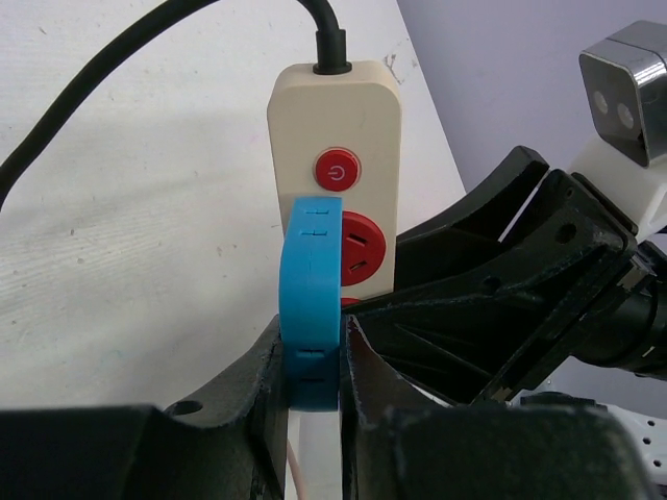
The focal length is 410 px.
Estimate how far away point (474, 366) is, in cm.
17.7
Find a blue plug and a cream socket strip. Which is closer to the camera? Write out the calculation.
Blue plug: at (314, 282), depth ~ 10.8 cm
Cream socket strip: at (336, 116), depth ~ 13.3 cm
Comparison: 10.8 < 13.3
Closer to the camera: blue plug
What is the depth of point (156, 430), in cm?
3.9
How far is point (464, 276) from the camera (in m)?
0.165
